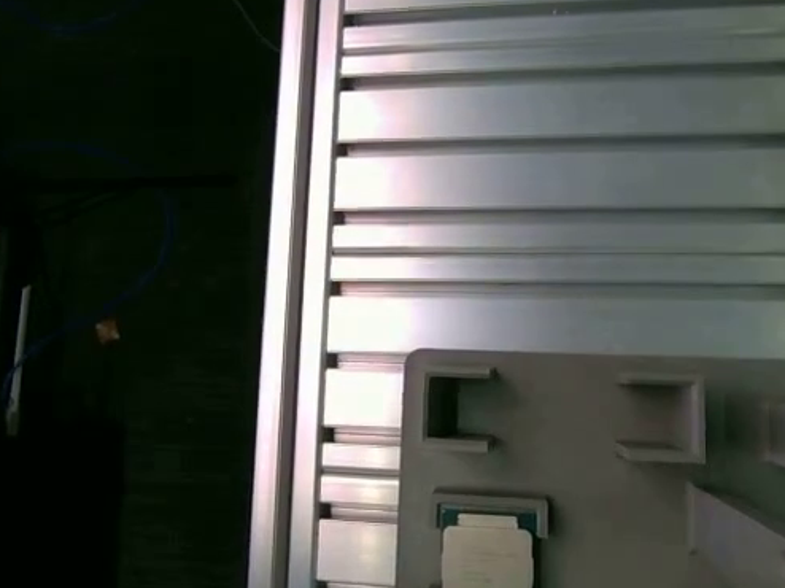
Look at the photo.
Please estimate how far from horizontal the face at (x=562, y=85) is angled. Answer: 0°.
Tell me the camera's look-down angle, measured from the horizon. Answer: 76°.
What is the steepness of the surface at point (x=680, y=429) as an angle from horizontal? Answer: 85°.
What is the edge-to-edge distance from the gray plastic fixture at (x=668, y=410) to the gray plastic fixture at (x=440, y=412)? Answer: 5.7 centimetres.
